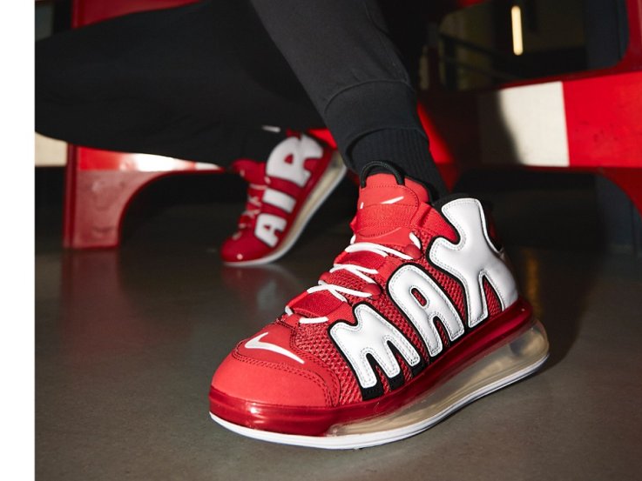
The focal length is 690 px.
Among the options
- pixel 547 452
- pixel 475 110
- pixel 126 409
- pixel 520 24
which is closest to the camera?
pixel 547 452

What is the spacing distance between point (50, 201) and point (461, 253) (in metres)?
3.40

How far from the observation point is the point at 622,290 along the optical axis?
1.11m

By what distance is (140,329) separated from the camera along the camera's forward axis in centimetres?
96

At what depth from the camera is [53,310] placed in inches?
42.8

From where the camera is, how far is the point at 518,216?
8.14 ft

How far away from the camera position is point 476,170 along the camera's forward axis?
195 inches

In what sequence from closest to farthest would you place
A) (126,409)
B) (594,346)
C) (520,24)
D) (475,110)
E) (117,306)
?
(126,409) < (594,346) < (117,306) < (475,110) < (520,24)

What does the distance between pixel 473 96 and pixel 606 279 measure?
0.47m

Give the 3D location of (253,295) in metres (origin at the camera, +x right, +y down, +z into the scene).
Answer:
(-0.11, 0.09, 1.17)

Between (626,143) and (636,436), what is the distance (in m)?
0.77

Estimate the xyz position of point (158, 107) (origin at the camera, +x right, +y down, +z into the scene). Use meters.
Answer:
(-0.34, -0.28, 1.49)

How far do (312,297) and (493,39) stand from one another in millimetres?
6867

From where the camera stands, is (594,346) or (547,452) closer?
(547,452)

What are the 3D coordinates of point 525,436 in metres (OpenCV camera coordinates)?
(0.17, 0.16, 0.56)

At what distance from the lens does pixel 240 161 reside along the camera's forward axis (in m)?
1.55

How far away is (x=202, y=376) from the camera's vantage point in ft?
2.45

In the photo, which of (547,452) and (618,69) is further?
(618,69)

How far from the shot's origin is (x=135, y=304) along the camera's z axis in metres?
1.13

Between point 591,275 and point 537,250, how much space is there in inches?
12.6

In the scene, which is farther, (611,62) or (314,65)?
(611,62)

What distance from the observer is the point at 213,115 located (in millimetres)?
1478

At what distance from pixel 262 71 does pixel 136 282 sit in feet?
1.53
